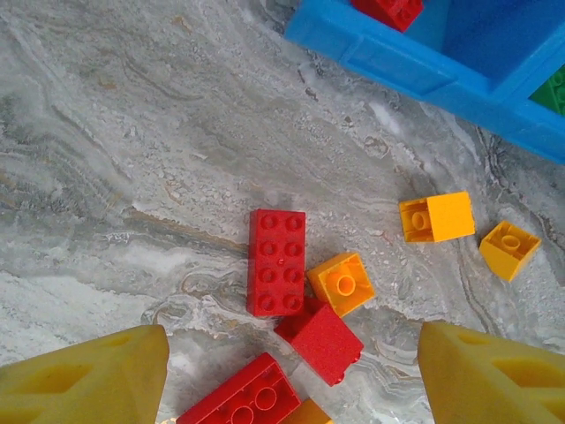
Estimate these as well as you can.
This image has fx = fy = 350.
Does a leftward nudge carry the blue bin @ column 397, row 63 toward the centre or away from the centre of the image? Toward the centre
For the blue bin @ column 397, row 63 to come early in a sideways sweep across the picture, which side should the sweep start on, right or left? Right
